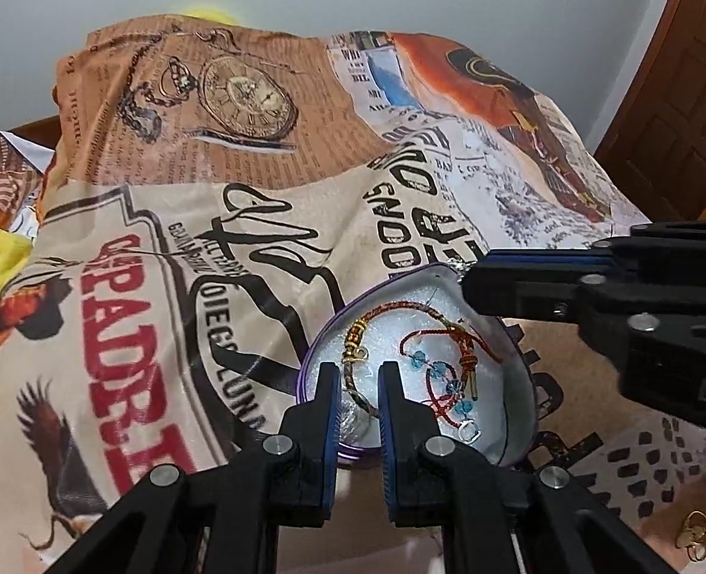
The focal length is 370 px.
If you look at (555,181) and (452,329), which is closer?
(452,329)

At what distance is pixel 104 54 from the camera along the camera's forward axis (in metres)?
0.28

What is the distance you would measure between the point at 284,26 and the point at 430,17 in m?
0.54

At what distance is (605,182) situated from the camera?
1.423ft

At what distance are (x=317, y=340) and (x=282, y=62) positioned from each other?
49.9 centimetres

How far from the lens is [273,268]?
20.0 centimetres

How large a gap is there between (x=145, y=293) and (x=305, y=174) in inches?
9.61

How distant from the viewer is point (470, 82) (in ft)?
1.71

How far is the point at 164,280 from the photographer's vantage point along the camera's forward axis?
173 mm

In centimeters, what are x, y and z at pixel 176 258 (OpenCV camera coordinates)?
(-10.6, -1.7, 20.5)

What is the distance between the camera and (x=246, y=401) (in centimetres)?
15.4

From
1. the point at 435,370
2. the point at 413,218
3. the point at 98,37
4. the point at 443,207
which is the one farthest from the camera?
the point at 98,37

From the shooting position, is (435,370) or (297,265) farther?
(297,265)

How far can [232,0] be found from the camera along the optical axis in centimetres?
86.7

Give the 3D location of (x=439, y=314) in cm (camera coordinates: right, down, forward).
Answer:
(4.1, 1.3, 17.3)

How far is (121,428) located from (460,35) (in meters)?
1.56

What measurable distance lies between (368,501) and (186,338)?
10.9cm

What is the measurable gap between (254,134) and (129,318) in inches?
11.14

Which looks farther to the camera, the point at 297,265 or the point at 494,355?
the point at 297,265

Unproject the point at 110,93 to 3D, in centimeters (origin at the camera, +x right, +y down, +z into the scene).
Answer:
(-24.6, -19.2, 27.5)

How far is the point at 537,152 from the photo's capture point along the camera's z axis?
0.45m

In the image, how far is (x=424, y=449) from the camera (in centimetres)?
7.7

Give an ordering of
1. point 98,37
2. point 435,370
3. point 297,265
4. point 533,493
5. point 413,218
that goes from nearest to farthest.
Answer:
1. point 533,493
2. point 435,370
3. point 297,265
4. point 413,218
5. point 98,37
